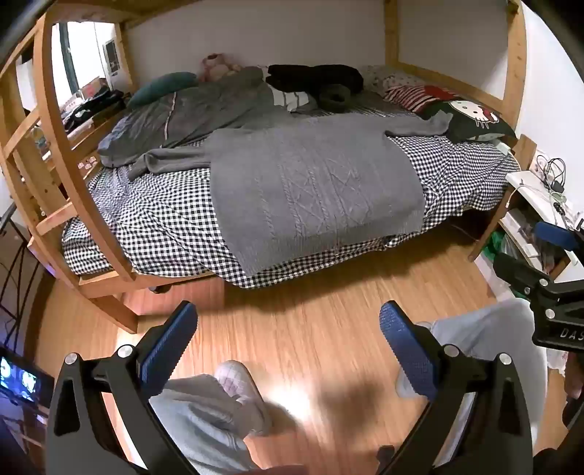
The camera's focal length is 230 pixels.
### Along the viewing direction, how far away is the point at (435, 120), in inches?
26.5 in

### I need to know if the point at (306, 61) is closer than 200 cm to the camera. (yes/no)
yes

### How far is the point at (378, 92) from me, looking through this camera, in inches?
40.8 in

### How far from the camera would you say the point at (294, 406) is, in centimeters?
56.7 cm

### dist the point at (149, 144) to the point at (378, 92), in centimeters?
123.6 cm

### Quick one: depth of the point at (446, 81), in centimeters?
79.1 cm

